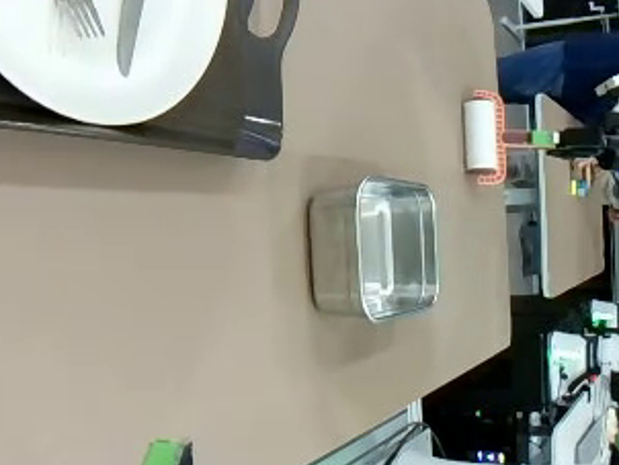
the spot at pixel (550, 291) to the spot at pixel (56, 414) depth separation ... 165 centimetres
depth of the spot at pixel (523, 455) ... 202 centimetres
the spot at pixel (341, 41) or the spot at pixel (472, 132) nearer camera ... the spot at pixel (341, 41)
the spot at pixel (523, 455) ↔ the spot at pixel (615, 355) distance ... 40 centimetres
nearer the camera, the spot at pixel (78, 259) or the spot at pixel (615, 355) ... the spot at pixel (78, 259)
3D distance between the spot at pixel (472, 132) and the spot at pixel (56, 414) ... 79 centimetres
